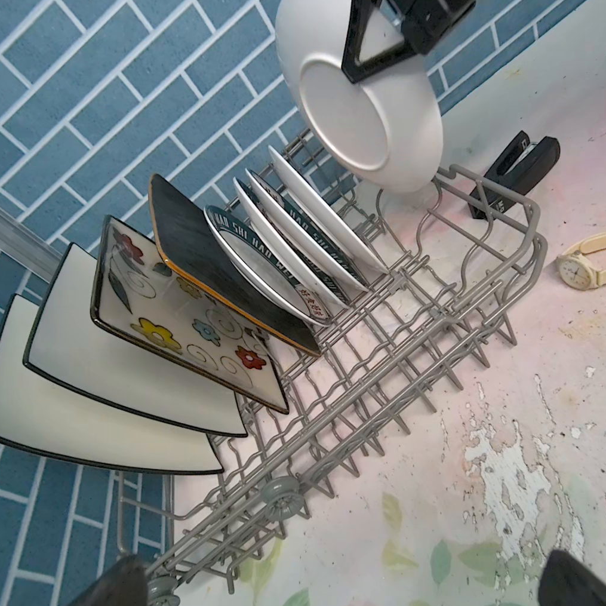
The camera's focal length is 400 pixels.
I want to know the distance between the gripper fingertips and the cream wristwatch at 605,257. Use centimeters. It measures 35.4 centimeters.
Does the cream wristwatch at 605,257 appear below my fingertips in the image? No.
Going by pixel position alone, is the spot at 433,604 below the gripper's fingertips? Yes.
